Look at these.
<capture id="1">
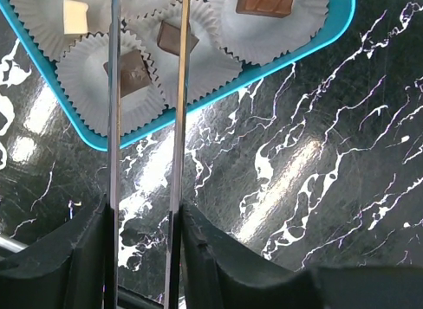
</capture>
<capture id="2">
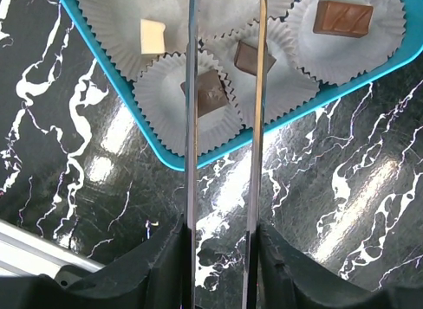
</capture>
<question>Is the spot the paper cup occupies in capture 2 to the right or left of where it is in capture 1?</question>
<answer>Right</answer>
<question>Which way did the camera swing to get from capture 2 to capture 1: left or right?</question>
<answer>Right</answer>
